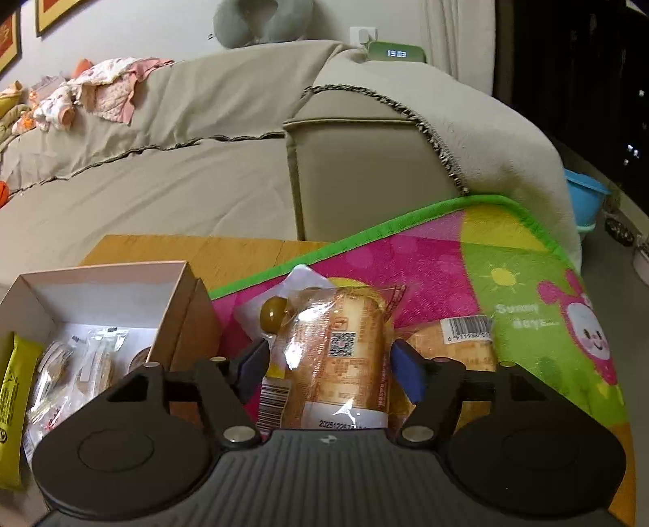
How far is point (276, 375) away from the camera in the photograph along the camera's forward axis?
15.0cm

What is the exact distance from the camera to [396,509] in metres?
0.036

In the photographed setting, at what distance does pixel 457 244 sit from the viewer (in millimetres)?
264

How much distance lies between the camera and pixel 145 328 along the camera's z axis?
20.1 centimetres

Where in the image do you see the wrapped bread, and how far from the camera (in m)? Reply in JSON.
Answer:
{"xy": [337, 352], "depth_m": 0.141}

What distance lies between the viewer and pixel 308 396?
13.3 centimetres

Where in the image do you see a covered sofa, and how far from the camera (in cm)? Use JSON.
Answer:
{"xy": [162, 178], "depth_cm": 58.5}

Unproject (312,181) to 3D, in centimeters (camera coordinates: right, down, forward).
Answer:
(-1.5, -7.9, 25.1)

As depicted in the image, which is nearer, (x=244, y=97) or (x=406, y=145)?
(x=406, y=145)

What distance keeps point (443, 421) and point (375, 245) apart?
21.0 cm

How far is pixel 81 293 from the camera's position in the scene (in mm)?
178

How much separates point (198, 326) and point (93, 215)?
57.1 centimetres

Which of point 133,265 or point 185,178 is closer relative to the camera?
point 133,265

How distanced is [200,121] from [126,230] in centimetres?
48.3

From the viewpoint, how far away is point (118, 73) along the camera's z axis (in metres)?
0.624

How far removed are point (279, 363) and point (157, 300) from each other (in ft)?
0.320

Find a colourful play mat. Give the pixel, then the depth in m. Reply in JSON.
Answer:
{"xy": [506, 260], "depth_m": 0.253}

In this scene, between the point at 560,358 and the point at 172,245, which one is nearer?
the point at 560,358

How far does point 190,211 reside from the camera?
47.5cm

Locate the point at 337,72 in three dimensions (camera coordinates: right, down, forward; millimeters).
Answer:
(10, -268, 340)
